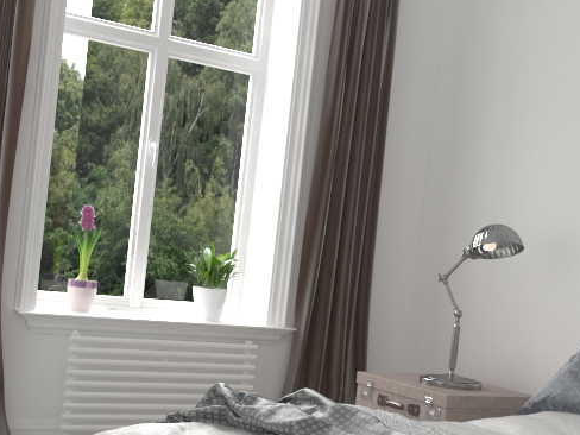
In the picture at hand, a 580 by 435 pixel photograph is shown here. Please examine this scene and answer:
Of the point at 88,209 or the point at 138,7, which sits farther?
the point at 138,7

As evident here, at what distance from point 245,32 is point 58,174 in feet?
3.91

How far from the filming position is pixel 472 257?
14.3ft

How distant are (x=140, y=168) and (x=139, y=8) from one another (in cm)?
74

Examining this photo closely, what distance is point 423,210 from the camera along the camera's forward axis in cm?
553

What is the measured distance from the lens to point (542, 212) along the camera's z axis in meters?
4.74

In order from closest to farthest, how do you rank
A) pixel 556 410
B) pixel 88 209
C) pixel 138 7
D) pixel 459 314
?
1. pixel 556 410
2. pixel 459 314
3. pixel 88 209
4. pixel 138 7

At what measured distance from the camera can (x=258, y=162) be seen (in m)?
5.40

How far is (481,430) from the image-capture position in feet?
10.7

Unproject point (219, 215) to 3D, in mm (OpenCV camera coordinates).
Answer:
(-350, -6, 5372)

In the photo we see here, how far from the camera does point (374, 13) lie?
5233 millimetres

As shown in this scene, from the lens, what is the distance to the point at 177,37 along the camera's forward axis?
5.22m

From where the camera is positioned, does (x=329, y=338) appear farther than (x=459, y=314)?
Yes

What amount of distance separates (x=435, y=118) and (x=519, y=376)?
59.3 inches

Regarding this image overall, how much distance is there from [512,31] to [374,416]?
2737 mm

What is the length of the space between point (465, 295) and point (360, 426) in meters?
2.35

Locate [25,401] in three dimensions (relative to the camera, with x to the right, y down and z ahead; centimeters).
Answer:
(-111, 78, 455)

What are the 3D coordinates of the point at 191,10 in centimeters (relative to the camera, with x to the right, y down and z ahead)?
(-47, -100, 527)

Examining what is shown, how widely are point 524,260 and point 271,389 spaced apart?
138cm

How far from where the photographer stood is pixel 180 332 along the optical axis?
4.85 m

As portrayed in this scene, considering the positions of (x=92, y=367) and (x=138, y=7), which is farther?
(x=138, y=7)

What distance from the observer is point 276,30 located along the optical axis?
539cm

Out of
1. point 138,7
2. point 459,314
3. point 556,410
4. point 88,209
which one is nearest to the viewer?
point 556,410
